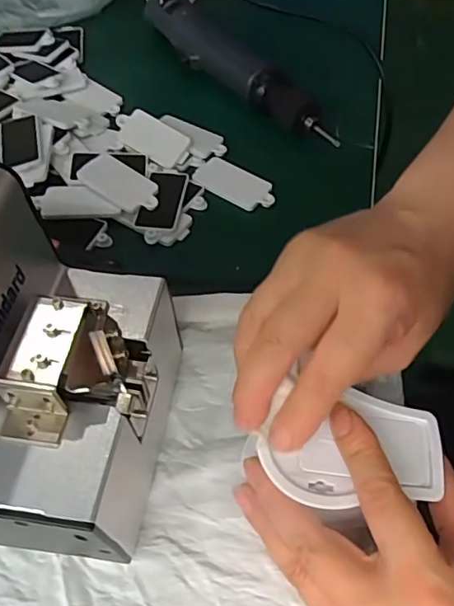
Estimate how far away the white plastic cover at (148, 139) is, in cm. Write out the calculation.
Edges: (116, 118), (185, 158)
Actual size ≈ 6.6 cm
Size in pixels = √((185 − 116)² + (158 − 118)²) = 80 px
Focal length ≈ 530 px
Distance from the camera = focal length × actual size / size in pixels = 530 × 6.6 / 80 = 43.7 cm
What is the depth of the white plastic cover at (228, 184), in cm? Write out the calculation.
Edges: (198, 167), (273, 204)
Actual size ≈ 6.6 cm
Size in pixels = √((273 − 198)² + (204 − 167)²) = 84 px
Distance from the camera = focal length × actual size / size in pixels = 530 × 6.6 / 84 = 41.6 cm
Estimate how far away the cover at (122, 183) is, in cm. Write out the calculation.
Edges: (86, 163), (154, 208)
Actual size ≈ 6.2 cm
Size in pixels = √((154 − 86)² + (208 − 163)²) = 82 px
Distance from the camera = focal length × actual size / size in pixels = 530 × 6.2 / 82 = 40.1 cm
